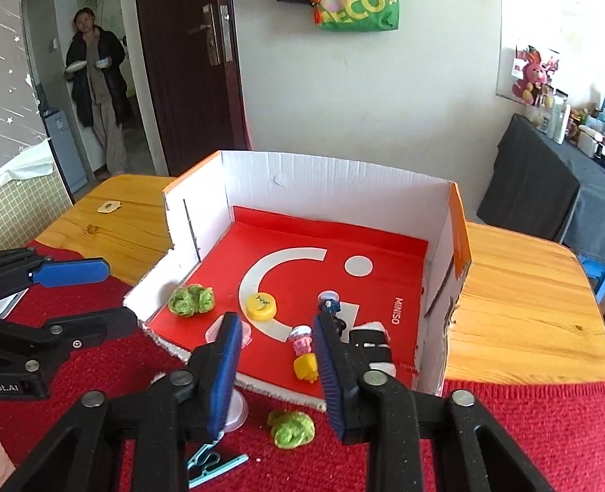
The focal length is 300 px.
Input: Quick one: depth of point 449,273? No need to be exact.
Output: approx. 24 centimeters
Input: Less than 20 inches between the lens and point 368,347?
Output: yep
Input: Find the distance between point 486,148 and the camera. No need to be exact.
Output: approx. 112 centimeters
